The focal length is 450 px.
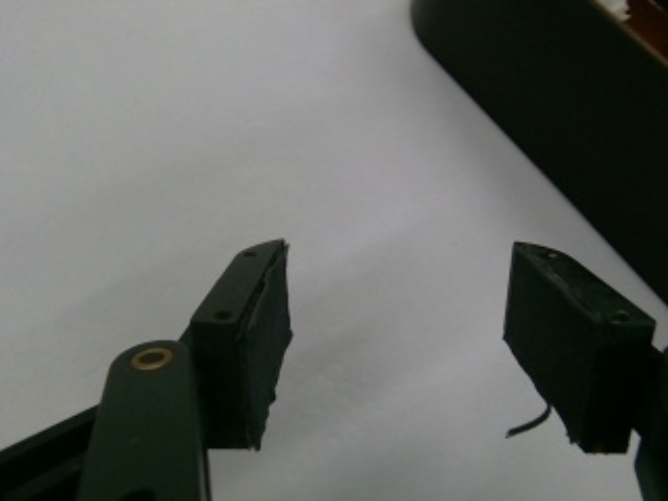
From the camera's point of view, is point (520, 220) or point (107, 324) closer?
point (107, 324)

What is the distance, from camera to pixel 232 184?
0.550ft

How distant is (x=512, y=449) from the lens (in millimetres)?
135

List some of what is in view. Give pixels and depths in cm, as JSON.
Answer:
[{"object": "tray wall", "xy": [593, 126], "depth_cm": 14.5}]

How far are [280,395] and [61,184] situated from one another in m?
0.11

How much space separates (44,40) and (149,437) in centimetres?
19.8

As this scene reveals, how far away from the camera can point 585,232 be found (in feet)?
0.55

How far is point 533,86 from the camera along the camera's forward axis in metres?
0.16

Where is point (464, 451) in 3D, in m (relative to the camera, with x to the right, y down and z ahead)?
(0.040, 0.061, 0.135)

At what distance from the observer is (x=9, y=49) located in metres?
0.19

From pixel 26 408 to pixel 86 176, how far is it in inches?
3.09

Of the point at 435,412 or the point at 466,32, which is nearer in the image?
the point at 435,412

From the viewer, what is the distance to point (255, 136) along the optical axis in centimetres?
17.7

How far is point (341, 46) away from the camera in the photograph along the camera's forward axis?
19.9cm

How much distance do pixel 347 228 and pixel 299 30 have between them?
0.327 feet

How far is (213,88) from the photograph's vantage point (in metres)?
0.18

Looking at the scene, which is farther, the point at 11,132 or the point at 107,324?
the point at 11,132

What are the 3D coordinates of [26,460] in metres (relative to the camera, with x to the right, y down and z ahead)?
(-0.041, 0.028, 0.062)
